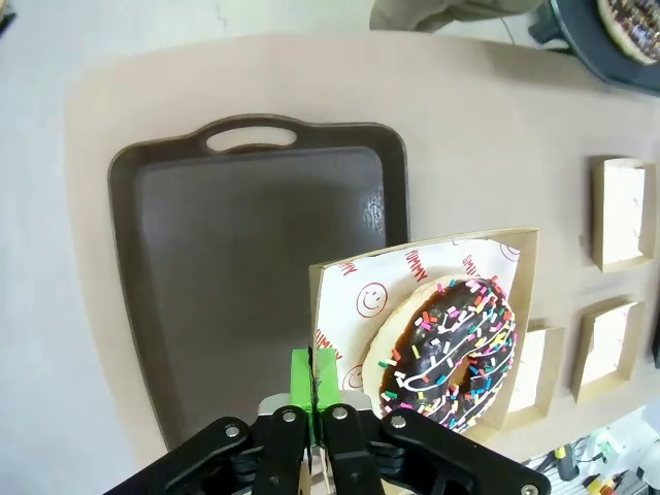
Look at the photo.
depth from camera for the donut at pixel (448, 351)
Report lengths in centimetres. Roughly is fine. Leave out the unit. Answer: 16
So how far away from us is point (311, 410) in this picture? Report lengths in centimetres. Roughly is fine. Leave out the unit. Answer: 11
Please report the distance between the lens and point (72, 342). Report lengths in centimetres. Roughly is fine. Leave out the unit. Answer: 71
Give the depth of point (217, 342) relative to the camera. Report lengths in centimetres. Roughly is fine. Leave out the unit. Answer: 38
Based on this photo, what's the distance between the donut at pixel (448, 351) and point (368, 166)? Report lengths in centimetres. Roughly is fine. Leave out the unit. Answer: 24
what depth is point (343, 233) at
Report lengths in centimetres. Roughly is fine. Leave out the unit. Answer: 37
